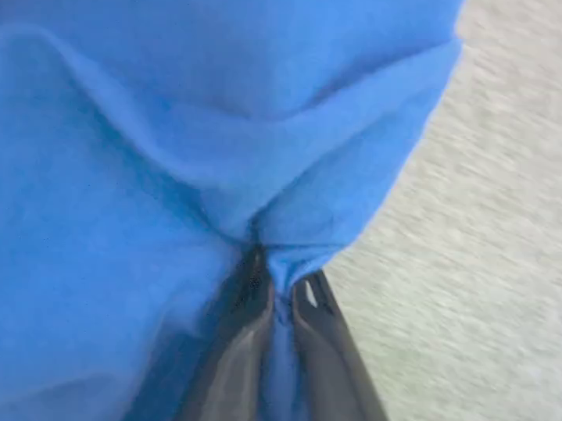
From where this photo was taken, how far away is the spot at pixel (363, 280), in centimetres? About 11.0 centimetres.
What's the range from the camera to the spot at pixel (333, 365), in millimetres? Around 67 millimetres.
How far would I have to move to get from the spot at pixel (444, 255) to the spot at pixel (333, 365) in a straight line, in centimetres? Looks like 6.0 centimetres.
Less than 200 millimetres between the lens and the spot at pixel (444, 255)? yes
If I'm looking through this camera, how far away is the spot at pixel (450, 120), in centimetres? The camera is 11.2 centimetres from the spot at pixel (450, 120).
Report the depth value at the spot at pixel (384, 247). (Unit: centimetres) About 11.0 centimetres.
